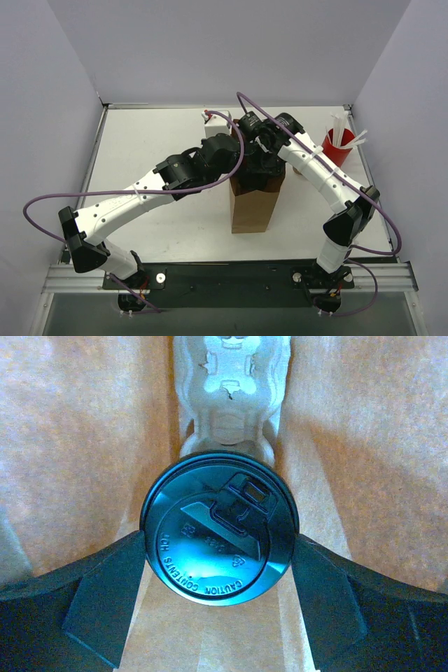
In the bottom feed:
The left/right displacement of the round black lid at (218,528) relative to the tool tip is 0.001 meters right.
